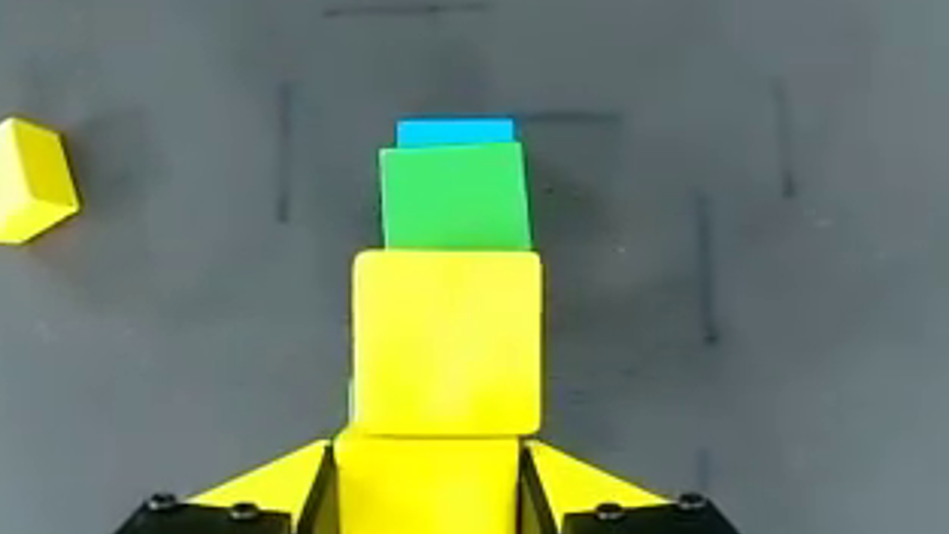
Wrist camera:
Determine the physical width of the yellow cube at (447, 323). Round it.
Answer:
~3 centimetres.
